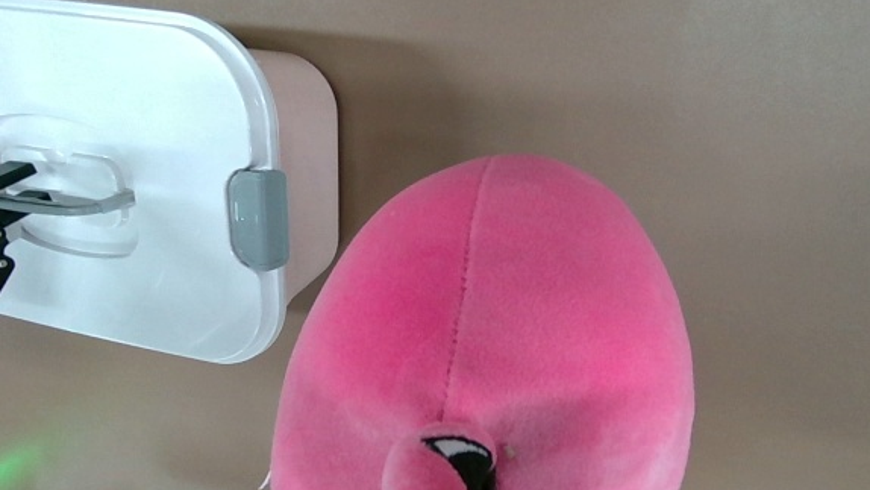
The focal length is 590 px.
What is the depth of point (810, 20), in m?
0.388
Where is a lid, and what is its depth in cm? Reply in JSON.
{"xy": [146, 102], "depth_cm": 36.0}
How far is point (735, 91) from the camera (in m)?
0.414
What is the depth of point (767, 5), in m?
0.392
